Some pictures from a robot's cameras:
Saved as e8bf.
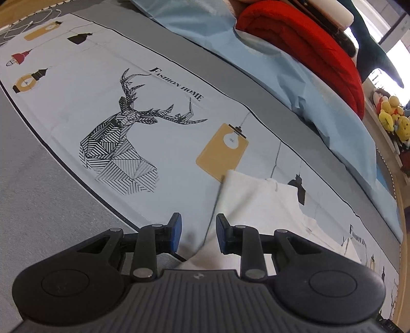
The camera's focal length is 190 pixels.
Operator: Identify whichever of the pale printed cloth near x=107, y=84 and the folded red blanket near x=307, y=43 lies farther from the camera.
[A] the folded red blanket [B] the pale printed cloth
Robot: [A] the folded red blanket
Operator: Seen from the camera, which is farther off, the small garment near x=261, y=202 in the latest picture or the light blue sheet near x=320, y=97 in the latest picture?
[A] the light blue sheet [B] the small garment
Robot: [A] the light blue sheet
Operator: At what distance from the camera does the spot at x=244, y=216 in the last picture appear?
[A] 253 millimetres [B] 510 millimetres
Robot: [A] 253 millimetres
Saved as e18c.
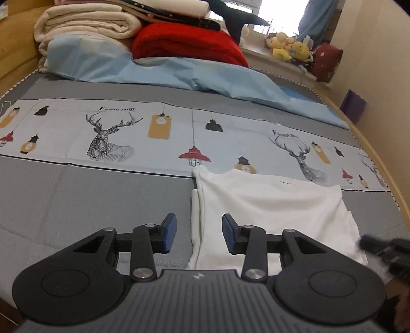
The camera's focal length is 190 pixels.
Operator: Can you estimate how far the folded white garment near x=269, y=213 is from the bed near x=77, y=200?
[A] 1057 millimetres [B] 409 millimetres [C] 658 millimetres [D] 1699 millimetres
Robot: [B] 409 millimetres
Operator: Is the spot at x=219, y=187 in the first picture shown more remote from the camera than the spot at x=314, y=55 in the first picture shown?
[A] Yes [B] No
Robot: [B] No
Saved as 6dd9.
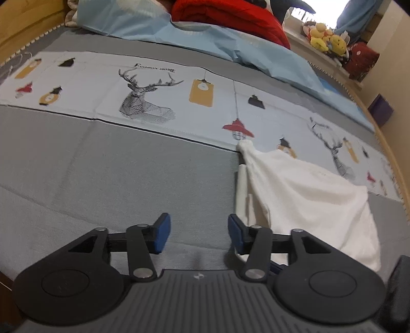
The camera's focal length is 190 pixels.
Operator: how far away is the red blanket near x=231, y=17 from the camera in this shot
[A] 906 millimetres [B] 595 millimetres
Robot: [B] 595 millimetres
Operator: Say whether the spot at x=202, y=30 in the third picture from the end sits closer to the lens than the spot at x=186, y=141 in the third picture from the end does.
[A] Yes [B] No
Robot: [B] No
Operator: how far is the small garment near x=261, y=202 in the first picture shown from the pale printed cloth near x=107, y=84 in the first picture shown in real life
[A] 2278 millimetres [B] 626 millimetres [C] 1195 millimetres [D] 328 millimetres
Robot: [D] 328 millimetres
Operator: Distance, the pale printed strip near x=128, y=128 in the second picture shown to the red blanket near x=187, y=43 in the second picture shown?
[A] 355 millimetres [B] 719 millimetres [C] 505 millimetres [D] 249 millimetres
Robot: [C] 505 millimetres
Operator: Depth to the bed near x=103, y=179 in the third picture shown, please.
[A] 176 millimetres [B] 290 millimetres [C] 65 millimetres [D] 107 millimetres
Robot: [B] 290 millimetres
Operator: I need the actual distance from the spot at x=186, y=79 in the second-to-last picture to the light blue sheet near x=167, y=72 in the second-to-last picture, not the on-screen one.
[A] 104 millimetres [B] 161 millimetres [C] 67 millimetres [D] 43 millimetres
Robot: [A] 104 millimetres
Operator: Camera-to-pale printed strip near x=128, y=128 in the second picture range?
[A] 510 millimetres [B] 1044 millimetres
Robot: [A] 510 millimetres
